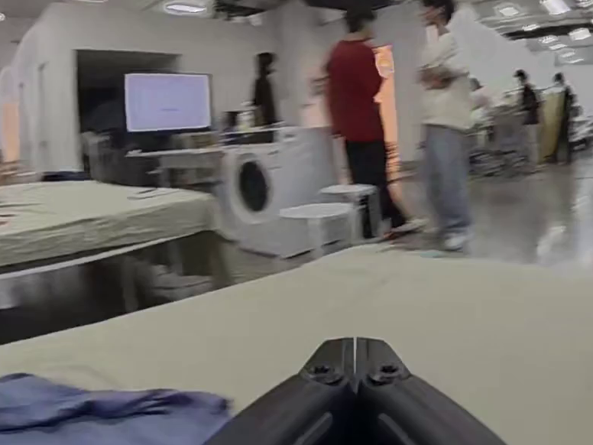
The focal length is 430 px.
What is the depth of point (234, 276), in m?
1.86
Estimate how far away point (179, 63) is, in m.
6.96
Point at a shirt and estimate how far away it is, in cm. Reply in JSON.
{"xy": [355, 81], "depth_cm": 290.1}
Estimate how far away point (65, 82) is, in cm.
560.2
